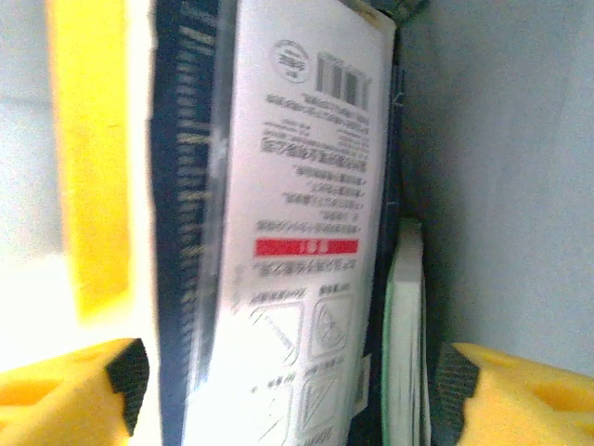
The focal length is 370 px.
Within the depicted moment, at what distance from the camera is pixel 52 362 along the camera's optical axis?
75mm

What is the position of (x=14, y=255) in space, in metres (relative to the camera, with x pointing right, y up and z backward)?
(-0.104, -0.011, -0.136)

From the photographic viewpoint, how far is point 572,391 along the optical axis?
0.069 meters

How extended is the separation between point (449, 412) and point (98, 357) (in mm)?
83

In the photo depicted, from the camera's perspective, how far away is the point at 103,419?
7.4 centimetres

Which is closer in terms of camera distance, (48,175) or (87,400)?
(87,400)

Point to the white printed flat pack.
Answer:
[297,187]

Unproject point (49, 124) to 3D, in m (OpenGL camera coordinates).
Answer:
(-0.093, 0.039, -0.139)

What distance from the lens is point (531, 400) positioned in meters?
0.063

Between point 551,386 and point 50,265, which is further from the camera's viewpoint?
point 50,265

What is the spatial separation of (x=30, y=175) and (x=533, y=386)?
6.58 inches

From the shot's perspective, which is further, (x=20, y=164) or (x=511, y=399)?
(x=20, y=164)

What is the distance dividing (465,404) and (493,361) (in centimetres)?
1.2

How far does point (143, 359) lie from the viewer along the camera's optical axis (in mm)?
92

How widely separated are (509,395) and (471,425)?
0.018m

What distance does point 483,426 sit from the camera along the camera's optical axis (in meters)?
0.074

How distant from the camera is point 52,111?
0.457ft

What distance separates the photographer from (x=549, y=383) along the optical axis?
0.070m
